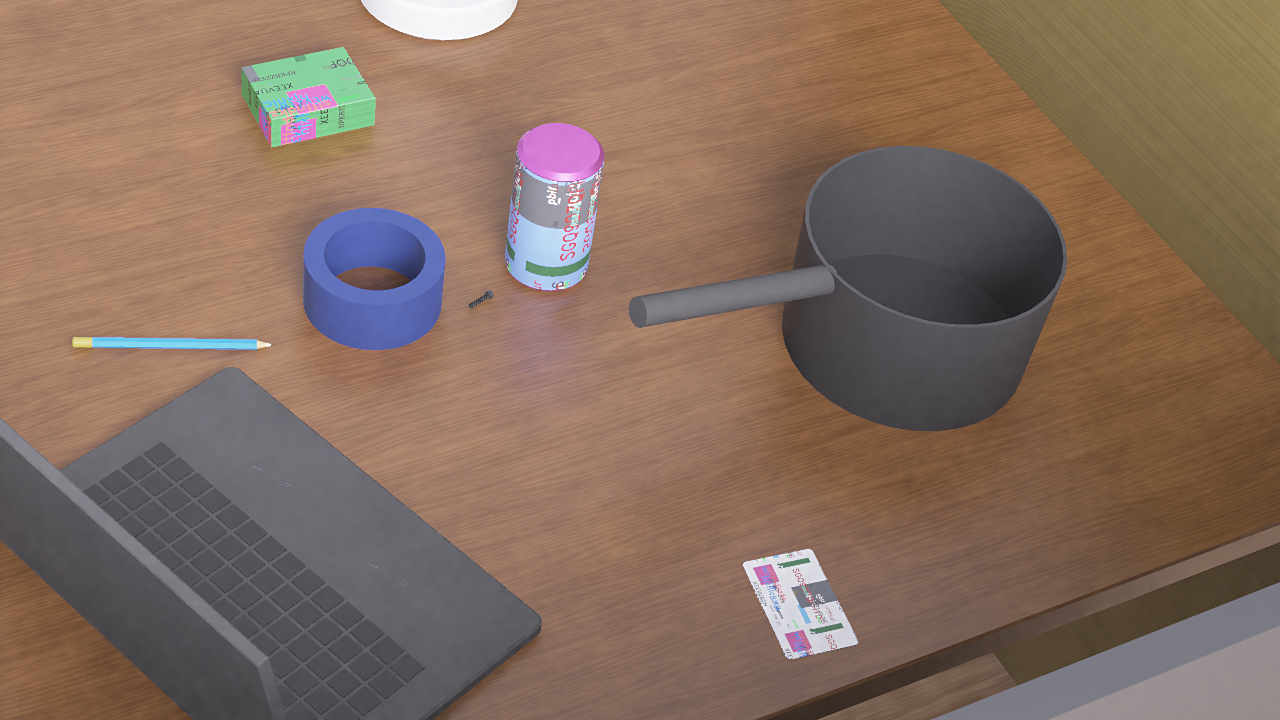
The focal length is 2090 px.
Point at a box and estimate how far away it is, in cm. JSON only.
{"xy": [307, 96], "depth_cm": 171.4}
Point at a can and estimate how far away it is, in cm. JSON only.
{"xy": [553, 206], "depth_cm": 156.6}
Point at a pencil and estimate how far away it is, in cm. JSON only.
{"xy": [167, 343], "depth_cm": 153.6}
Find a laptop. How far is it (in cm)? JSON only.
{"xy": [261, 561], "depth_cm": 140.1}
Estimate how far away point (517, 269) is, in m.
1.625
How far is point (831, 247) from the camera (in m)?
1.679
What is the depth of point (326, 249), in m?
1.576
